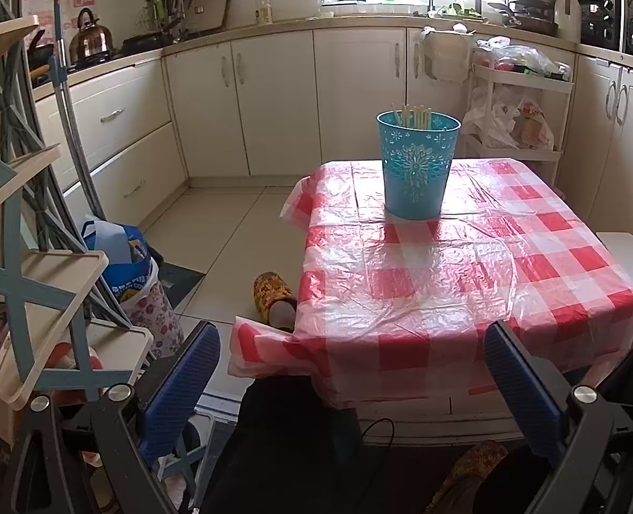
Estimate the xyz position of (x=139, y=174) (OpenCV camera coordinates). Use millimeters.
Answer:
(-797, -346, 1279)

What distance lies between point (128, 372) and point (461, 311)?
47.5 cm

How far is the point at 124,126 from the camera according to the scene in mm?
1130

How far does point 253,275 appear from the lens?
1.115 m

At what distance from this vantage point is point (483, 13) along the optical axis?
3.866 feet

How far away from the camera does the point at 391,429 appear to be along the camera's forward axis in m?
0.647

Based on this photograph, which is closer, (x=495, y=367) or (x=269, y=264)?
(x=495, y=367)

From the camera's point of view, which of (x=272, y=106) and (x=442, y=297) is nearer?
(x=442, y=297)

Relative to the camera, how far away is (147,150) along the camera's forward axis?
130.0 cm

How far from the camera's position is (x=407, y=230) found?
507 millimetres

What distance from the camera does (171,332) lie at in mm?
834

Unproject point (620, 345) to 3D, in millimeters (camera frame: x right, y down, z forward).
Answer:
(460, 152, 329)

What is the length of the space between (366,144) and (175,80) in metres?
0.979

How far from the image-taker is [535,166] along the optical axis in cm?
105.7

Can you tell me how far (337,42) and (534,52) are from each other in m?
0.751

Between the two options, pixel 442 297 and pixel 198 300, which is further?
pixel 198 300

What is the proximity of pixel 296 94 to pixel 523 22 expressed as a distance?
1034mm

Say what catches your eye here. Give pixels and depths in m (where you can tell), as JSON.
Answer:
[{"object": "bag", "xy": [139, 281], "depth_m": 0.699}, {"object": "table", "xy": [459, 289], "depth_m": 0.389}, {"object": "tiered rack", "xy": [5, 206]}, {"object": "yellow patterned slipper", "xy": [273, 297], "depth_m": 0.891}, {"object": "teal bucket", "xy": [419, 166], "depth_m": 0.461}]
